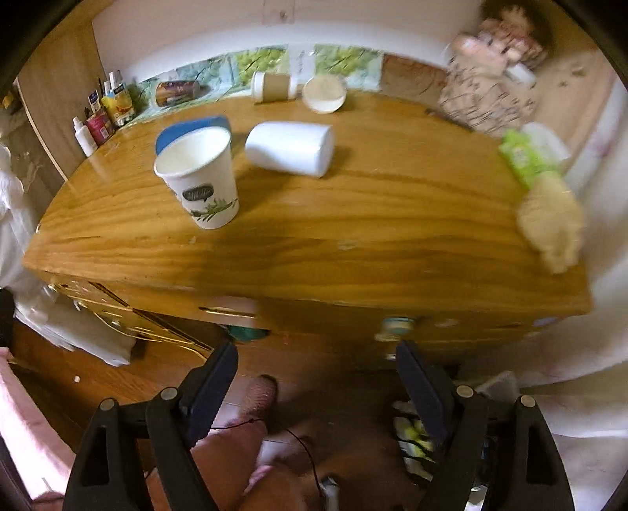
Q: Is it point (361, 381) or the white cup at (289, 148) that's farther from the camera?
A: Point (361, 381).
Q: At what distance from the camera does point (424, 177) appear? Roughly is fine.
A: Approx. 274 millimeters.
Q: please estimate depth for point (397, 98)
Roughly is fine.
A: Approx. 406 millimeters.
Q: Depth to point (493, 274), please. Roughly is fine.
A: Approx. 211 millimeters.
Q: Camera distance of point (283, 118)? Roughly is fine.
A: Approx. 339 millimeters.
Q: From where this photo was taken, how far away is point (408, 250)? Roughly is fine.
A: Approx. 220 millimeters.
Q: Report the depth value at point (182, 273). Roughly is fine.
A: Approx. 207 millimeters.
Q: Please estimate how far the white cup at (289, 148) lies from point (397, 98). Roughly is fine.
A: Approx. 379 millimeters.
